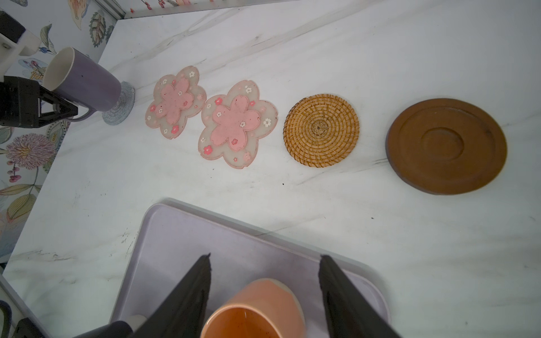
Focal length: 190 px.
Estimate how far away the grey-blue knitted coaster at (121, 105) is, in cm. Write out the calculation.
True size ≈ 10.3 cm
Opposite edges: (109, 124), (132, 86)
Size in the image = sqrt((132 - 109)^2 + (124 - 86)^2) = 44 px
Depth = focal length * true size / size in the image = 190 * 10.3 / 44 = 44.5 cm
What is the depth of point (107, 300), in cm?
34.0
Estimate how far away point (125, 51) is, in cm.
51.7
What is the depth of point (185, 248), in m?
0.31
